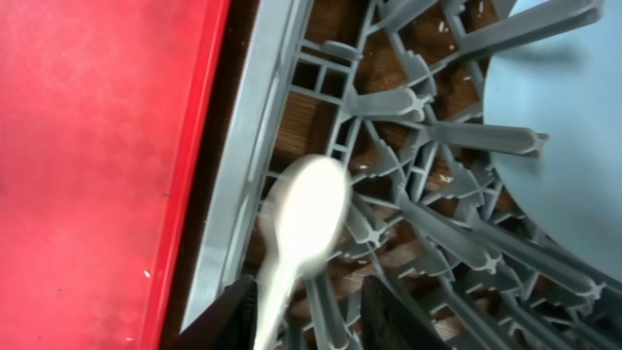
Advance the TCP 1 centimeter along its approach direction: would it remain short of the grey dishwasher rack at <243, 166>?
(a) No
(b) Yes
(b)
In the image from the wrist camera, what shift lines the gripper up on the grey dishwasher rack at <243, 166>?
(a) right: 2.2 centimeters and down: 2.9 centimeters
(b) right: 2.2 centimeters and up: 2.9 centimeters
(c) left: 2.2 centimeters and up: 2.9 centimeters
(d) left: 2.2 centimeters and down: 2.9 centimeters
(c)
